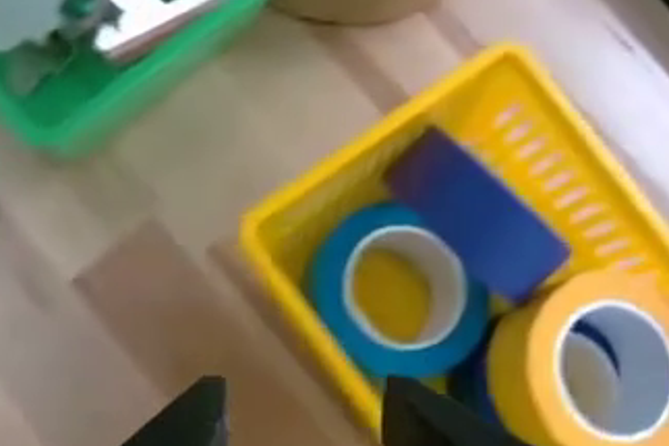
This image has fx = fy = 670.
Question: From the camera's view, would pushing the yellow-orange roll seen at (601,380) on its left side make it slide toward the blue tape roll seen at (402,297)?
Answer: No.

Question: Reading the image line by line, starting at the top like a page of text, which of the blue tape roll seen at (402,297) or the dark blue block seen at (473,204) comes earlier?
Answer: The dark blue block.

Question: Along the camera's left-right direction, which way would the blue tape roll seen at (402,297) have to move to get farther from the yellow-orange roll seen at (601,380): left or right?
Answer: Left.

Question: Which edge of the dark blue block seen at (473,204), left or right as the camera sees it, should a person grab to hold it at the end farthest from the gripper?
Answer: Right.

